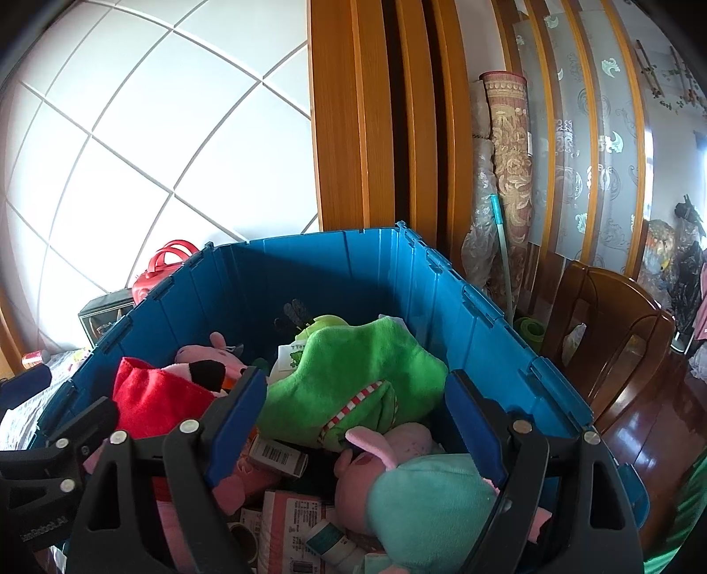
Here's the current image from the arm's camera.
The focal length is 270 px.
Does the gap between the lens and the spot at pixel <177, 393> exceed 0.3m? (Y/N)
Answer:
N.
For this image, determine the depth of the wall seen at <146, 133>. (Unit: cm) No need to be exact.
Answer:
52
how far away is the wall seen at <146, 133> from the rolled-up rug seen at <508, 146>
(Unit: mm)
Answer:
1191
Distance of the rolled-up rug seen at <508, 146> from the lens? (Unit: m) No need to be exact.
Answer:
0.74
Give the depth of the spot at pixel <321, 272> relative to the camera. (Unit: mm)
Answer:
546
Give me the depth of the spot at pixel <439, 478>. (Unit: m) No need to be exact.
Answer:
0.14
